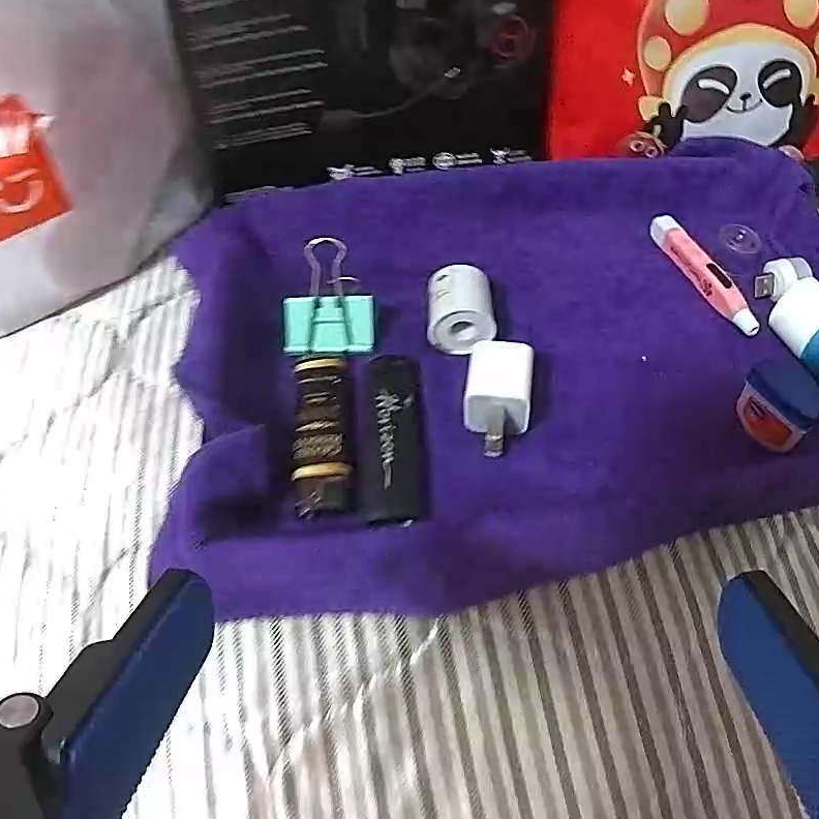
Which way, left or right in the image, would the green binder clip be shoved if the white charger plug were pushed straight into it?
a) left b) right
a
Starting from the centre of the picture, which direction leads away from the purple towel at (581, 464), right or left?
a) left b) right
a
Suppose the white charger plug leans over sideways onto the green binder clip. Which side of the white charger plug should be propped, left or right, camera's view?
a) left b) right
a
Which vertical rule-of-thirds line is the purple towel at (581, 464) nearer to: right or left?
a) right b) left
a
